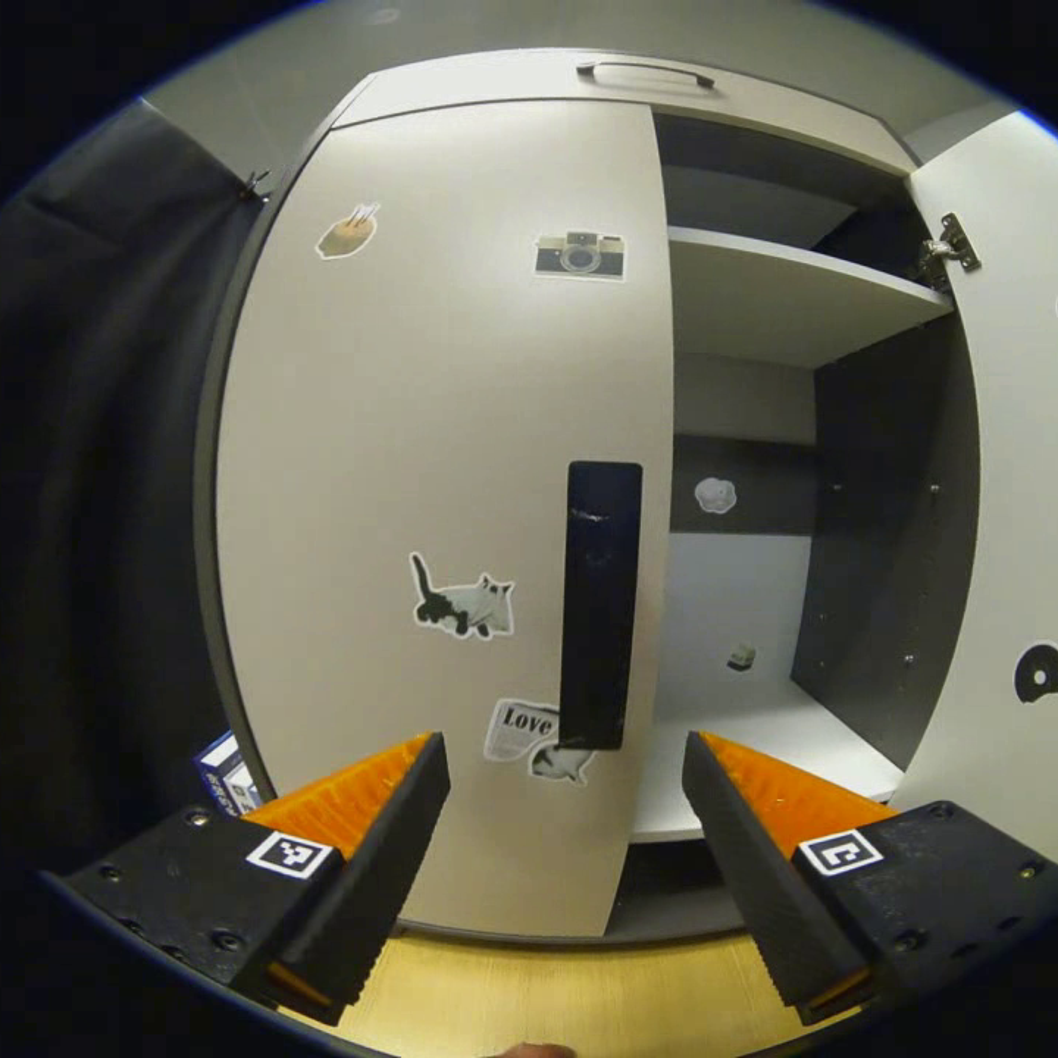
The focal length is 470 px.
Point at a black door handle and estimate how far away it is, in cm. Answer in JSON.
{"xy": [601, 482], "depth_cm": 17.7}
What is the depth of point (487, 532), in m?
0.218
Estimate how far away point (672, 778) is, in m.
0.342
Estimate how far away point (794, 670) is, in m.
0.519
